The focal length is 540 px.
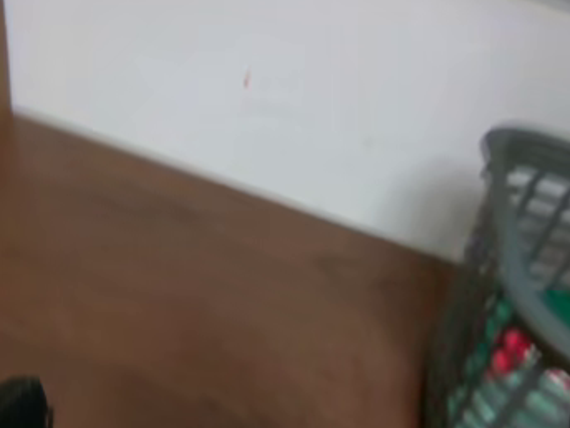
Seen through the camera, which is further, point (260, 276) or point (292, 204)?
point (292, 204)

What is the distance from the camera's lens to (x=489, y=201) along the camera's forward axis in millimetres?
406

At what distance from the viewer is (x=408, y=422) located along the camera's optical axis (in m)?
0.545

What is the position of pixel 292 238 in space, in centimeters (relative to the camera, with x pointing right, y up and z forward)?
(1.1, -3.3, 74.0)

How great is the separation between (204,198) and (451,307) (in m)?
0.387

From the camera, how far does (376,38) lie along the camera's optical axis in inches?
25.38

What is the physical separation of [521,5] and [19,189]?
645 millimetres

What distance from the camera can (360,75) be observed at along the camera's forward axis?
67.4cm

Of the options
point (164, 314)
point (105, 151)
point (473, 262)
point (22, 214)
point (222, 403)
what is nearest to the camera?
point (473, 262)

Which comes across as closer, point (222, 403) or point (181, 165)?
point (222, 403)

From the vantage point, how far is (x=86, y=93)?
0.805 meters

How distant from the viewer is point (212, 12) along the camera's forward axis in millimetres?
685

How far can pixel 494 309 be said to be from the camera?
0.375m

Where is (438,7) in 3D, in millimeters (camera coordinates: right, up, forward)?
(175, 236, 608)

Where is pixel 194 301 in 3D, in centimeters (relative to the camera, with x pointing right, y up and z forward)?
(-10.2, -9.9, 61.5)

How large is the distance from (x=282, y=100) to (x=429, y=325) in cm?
34.9

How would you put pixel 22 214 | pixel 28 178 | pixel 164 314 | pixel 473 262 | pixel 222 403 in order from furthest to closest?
pixel 28 178 > pixel 22 214 > pixel 164 314 > pixel 222 403 > pixel 473 262

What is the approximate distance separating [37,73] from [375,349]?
626 millimetres

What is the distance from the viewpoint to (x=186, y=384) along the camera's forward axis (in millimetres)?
530

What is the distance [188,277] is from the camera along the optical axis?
25.25 inches

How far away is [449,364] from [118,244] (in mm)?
409

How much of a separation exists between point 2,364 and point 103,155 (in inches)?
14.53

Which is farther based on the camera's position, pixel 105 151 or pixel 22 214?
pixel 105 151
